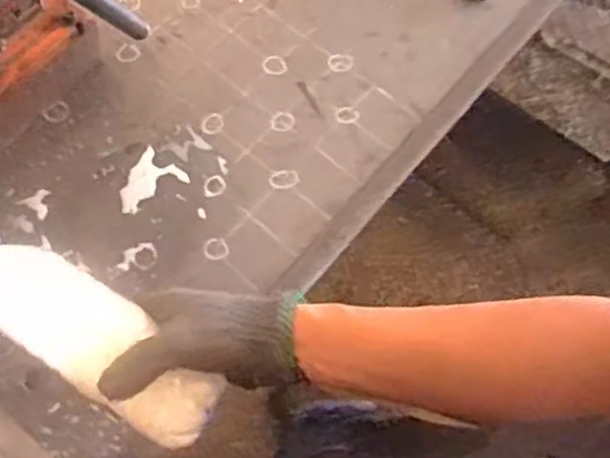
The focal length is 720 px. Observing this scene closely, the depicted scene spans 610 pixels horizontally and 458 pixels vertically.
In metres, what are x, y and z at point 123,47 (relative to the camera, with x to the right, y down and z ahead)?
(-0.209, -0.209, 0.798)

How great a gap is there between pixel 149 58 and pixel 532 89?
31.18 inches

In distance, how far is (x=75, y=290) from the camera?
0.558 metres

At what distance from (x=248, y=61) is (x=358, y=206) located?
1.270ft

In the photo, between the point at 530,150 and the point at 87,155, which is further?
the point at 530,150

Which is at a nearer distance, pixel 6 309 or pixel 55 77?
pixel 6 309

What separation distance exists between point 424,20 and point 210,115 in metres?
0.291

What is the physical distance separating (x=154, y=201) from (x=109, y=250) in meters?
0.070

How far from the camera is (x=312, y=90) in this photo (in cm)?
82.8

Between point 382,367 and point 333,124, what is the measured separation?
36.9 cm

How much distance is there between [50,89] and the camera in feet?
2.527

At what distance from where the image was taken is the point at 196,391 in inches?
21.12

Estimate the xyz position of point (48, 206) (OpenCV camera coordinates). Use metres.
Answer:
(-0.266, -0.022, 0.726)

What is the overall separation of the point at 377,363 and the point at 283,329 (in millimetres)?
68

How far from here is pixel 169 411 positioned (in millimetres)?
536

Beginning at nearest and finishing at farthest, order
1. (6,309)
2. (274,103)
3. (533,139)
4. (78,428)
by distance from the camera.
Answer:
(6,309) → (78,428) → (274,103) → (533,139)

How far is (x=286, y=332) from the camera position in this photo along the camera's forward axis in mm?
526

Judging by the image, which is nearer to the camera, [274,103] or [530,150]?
[274,103]

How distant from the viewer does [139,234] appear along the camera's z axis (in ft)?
2.407

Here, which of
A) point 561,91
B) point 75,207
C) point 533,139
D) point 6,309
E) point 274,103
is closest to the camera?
point 6,309

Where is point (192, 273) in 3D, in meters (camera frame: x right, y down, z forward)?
(-0.114, 0.044, 0.727)

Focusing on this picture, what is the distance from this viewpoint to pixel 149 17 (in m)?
0.824

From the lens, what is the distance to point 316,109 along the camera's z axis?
81.9 centimetres
